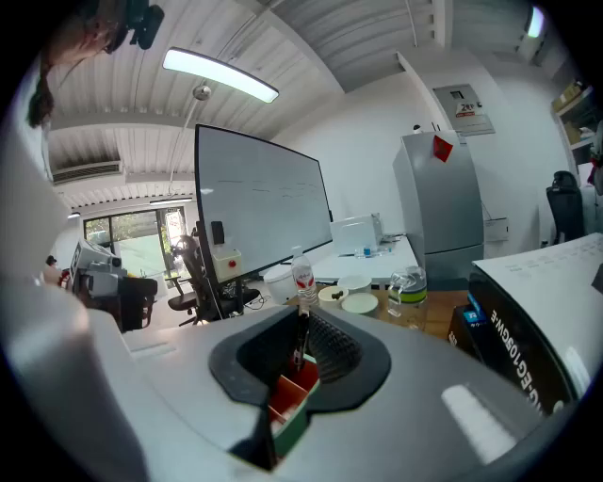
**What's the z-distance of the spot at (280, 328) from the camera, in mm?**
87

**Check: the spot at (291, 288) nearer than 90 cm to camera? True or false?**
False.

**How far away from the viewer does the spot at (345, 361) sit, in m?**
0.068

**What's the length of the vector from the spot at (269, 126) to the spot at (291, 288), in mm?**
2897

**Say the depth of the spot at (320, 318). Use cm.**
9.1

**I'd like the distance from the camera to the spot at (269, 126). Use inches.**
88.2

